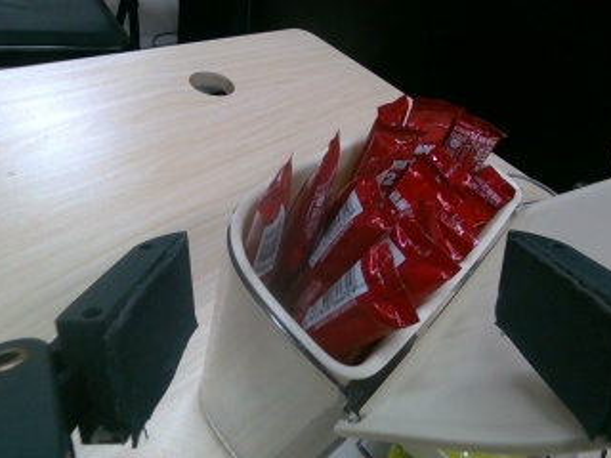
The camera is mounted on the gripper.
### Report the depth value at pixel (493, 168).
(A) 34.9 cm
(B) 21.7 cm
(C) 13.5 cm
B

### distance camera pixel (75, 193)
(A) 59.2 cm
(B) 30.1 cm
B

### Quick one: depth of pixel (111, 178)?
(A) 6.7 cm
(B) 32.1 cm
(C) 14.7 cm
B

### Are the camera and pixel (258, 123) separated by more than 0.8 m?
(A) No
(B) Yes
A

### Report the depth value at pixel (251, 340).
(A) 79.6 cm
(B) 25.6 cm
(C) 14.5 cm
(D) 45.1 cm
C

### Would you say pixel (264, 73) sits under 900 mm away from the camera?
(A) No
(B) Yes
B

